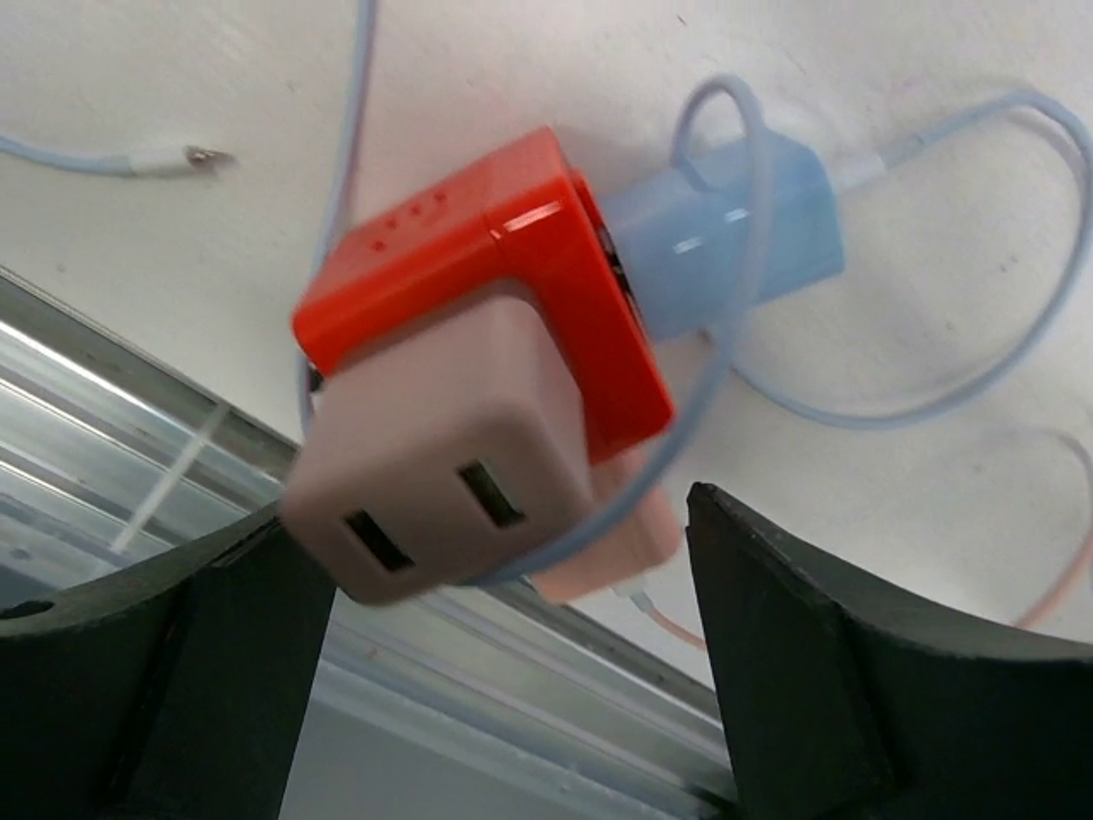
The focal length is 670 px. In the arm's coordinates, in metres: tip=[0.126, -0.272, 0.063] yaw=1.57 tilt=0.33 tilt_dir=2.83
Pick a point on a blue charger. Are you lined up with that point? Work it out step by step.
Blue charger: pixel (735, 240)
Where the gripper would land: (505, 370)
Error right in the picture: about 0.043 m
Error up in the picture: about 0.055 m
Picture right, in the arm's axes = (cos(yaw), sin(yaw)) = (cos(1.57), sin(1.57)) = (0.001, 1.000)
Picture up, in the arm's axes = (-sin(yaw), cos(yaw)) = (-1.000, 0.001)
Move = error right * picture right + error up * picture up = 0.043 * (0.001, 1.000) + 0.055 * (-1.000, 0.001) = (-0.055, 0.043) m
Goal = tip + move = (0.126, -0.272) + (-0.055, 0.043) = (0.071, -0.229) m
Distance to move = sqrt((-0.055)^2 + 0.043^2) = 0.070 m
Lined up (within 0.02 m)? 0.070 >= 0.02, so no
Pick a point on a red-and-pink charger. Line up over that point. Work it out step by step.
Red-and-pink charger: pixel (479, 342)
Where the gripper would land: (505, 370)
Error right in the picture: about -0.007 m
Error up in the picture: about 0.050 m
Picture right, in the arm's axes = (cos(yaw), sin(yaw)) = (cos(1.57), sin(1.57)) = (0.001, 1.000)
Picture up, in the arm's axes = (-sin(yaw), cos(yaw)) = (-1.000, 0.001)
Move = error right * picture right + error up * picture up = -0.007 * (0.001, 1.000) + 0.050 * (-1.000, 0.001) = (-0.050, -0.007) m
Goal = tip + move = (0.126, -0.272) + (-0.050, -0.007) = (0.076, -0.279) m
Distance to move = sqrt((-0.050)^2 + (-0.007)^2) = 0.050 m
Lined up already (within 0.02 m)? 0.050 >= 0.02, so no
